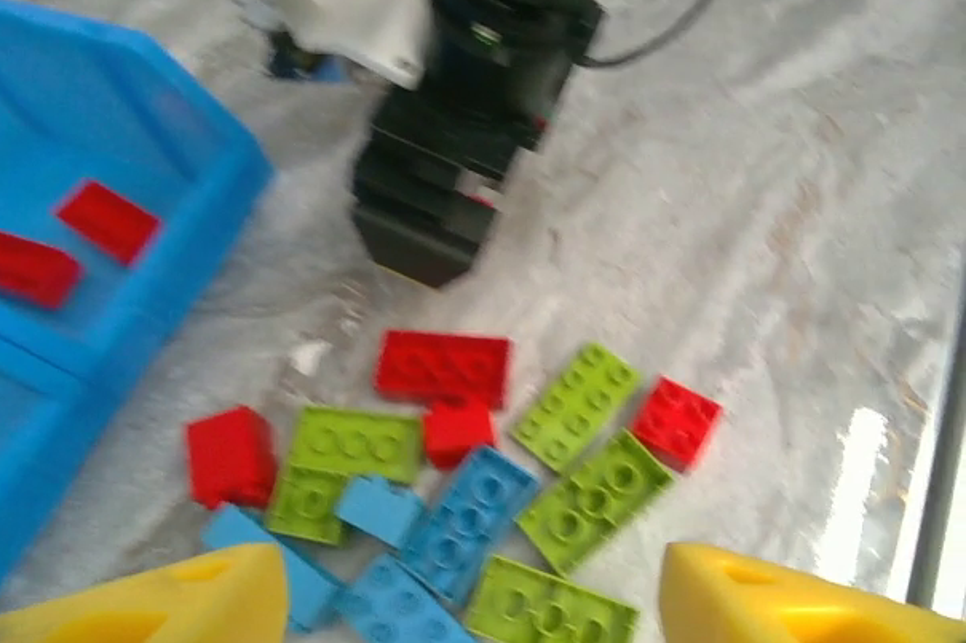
Input: Does aligning the hand with the light blue lego located at <417, 639> involve moving right? Reply YES or NO.
Output: NO
Input: What vertical correction in the tool frame aligns the tool tip with the light blue lego located at <417, 639> (centimeters)?
Output: down by 14.7 centimetres
Input: Would the gripper still be short of the light blue lego located at <417, 639> after advancing 22 centimetres in the direction it points? Reply YES or NO.
Output: NO
Input: Need to know: does aligning with the square lime green brick located at <577, 629> require a leftward move of the jaws? Reply YES or NO.
Output: NO
Input: What's the approach-axis offset to the square lime green brick located at <577, 629> from the fingertips (centimeters)?
Output: 10.6 centimetres
Input: In the gripper's own frame, what's the up/down move from the current aim to the square lime green brick located at <577, 629> (centimeters)?
Output: down by 13.6 centimetres
